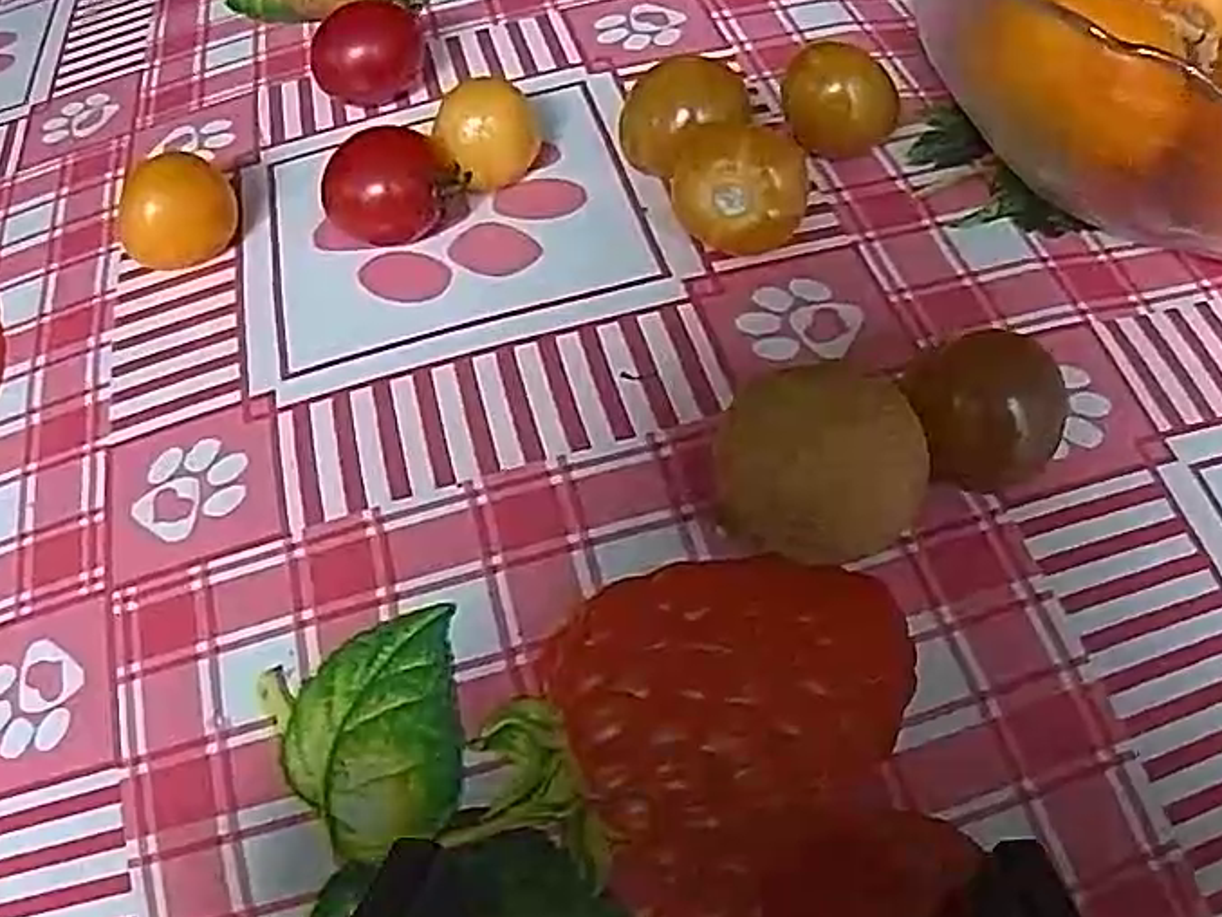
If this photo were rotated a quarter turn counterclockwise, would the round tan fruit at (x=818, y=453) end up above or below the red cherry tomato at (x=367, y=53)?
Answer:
Above.
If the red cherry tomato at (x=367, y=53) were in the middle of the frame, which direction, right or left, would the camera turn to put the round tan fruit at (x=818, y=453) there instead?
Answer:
Right.
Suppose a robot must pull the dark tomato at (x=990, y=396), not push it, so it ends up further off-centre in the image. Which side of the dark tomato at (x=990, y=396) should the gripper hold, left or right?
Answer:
Right.
